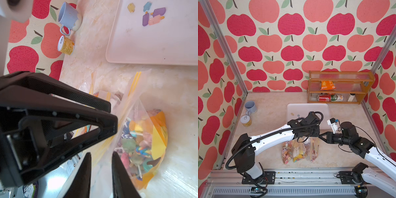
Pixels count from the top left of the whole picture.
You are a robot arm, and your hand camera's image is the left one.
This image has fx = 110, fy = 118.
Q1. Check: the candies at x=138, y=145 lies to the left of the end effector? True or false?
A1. False.

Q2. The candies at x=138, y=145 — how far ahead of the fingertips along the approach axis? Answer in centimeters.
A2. About 6.5 cm along the axis.

